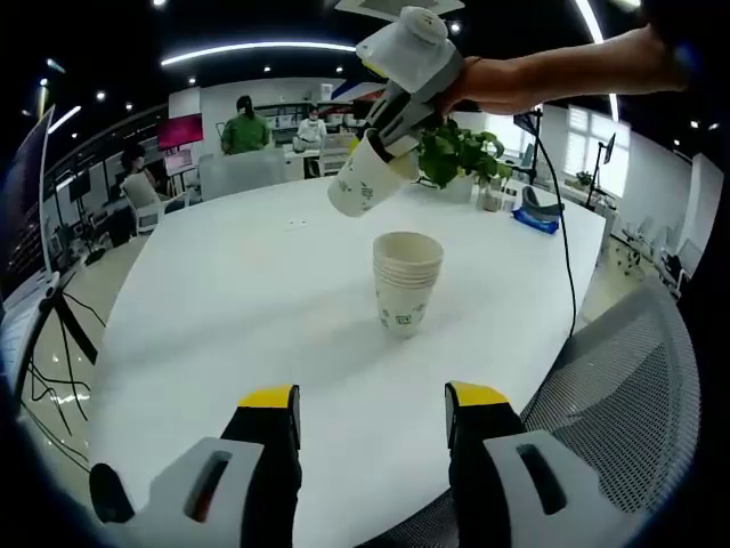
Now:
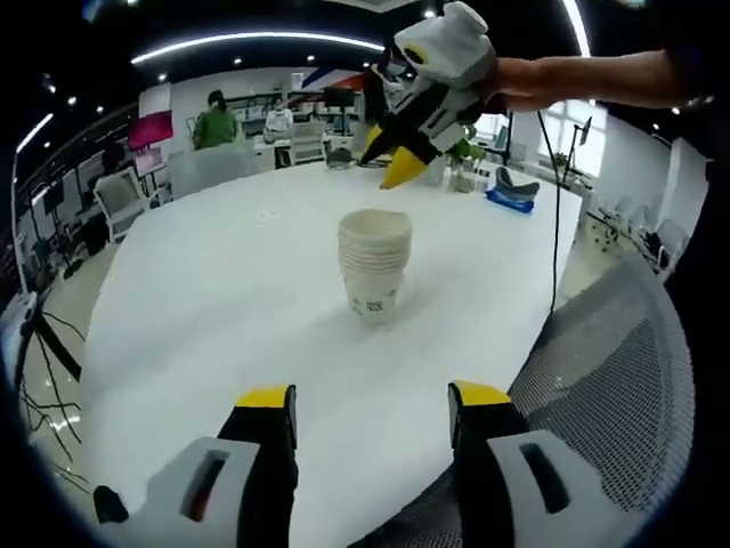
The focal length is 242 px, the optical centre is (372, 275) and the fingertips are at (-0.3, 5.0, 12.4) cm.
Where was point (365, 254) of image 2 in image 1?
[397, 270]
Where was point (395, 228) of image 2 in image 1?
[427, 249]
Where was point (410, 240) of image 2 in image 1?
[440, 260]
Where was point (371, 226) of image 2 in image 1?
[404, 245]
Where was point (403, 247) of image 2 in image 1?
[433, 266]
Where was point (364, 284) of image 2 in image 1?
[394, 298]
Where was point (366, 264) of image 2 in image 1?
[398, 279]
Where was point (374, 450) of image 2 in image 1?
[386, 457]
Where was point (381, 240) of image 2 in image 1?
[413, 259]
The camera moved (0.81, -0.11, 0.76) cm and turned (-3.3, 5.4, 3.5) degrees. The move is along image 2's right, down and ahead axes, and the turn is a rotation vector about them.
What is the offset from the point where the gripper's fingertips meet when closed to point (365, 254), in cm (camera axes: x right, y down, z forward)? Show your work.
In image 1: (397, 270)
Lens distortion: small
Corrected for the turn = (397, 270) rotated by (3.3, -5.4, -3.5) degrees = (373, 255)
Parallax in x = 373 - 365 = 8 px, too small to triangulate
Depth by eye ≈ 22.3 cm
Right of the camera = (x - centre x) × depth / focal length = (365 - 372) × 22.3 / 242 = -0.6 cm
Down from the camera = (y - centre y) × depth / focal length = (254 - 275) × 22.3 / 242 = -1.9 cm
From the fingertips = (right, down, depth) - fingertips = (-0.6, -1.9, 22.3) - (-0.3, 5.0, 12.4) = (-0.3, -6.9, 9.9) cm
Would the fingertips close on that exact spot? no
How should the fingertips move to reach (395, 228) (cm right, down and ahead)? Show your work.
In image 1: (427, 249)
Lens distortion: small
Corrected for the turn = (427, 249) rotated by (3.3, -5.4, -3.5) degrees = (402, 233)
Parallax in x = 402 - 395 = 7 px, too small to triangulate
Depth by eye ≈ 25.0 cm
Right of the camera = (x - centre x) × depth / focal length = (395 - 372) × 25.0 / 242 = 2.4 cm
Down from the camera = (y - centre y) × depth / focal length = (228 - 275) × 25.0 / 242 = -4.9 cm
From the fingertips = (right, down, depth) - fingertips = (2.4, -4.9, 25.0) - (-0.3, 5.0, 12.4) = (2.7, -9.9, 12.6) cm
Would the fingertips close on that exact spot? no
